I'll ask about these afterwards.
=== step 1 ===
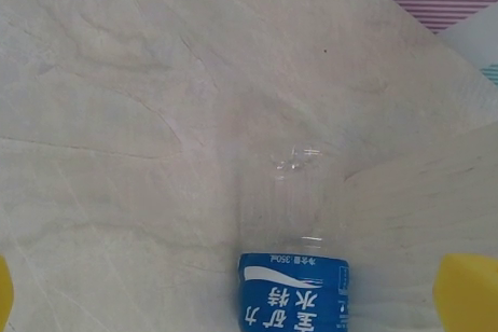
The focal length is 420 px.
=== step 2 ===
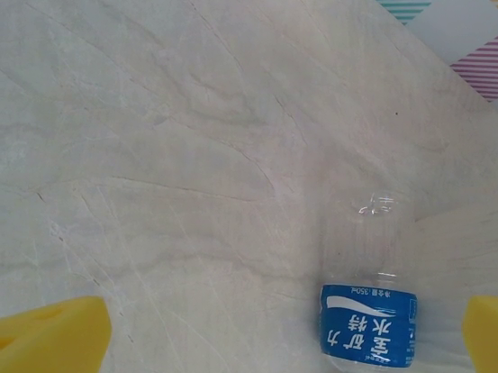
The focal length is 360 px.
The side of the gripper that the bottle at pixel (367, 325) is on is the right.
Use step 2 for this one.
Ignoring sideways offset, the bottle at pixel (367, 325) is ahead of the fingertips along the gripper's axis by 9.4cm.
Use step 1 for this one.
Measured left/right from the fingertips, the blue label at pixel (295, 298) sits 4.2cm to the right.
